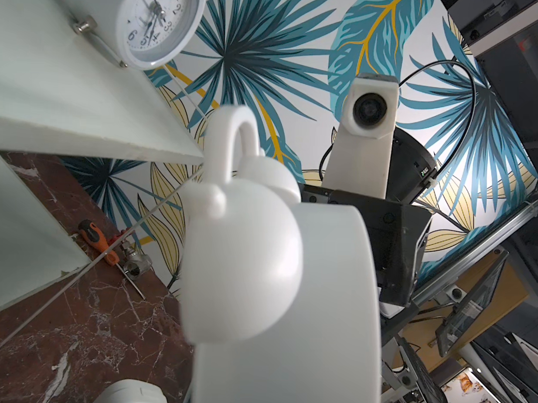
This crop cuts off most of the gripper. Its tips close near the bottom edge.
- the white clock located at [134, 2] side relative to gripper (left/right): left
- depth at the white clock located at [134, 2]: 178mm
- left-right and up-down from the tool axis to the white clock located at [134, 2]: 89mm left and 119mm up
